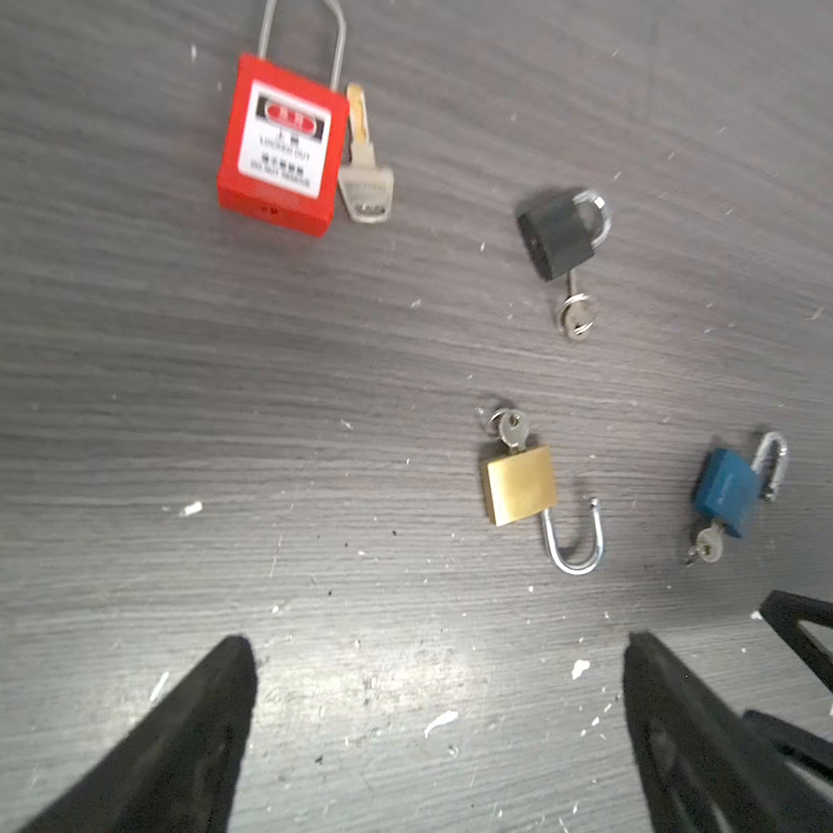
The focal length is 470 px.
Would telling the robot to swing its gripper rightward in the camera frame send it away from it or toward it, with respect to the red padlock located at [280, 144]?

away from it

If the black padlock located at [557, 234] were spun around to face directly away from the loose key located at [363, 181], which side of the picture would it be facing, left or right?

right

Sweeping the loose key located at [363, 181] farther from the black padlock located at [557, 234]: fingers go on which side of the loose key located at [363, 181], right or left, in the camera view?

right

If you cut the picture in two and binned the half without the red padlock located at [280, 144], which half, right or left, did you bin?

right

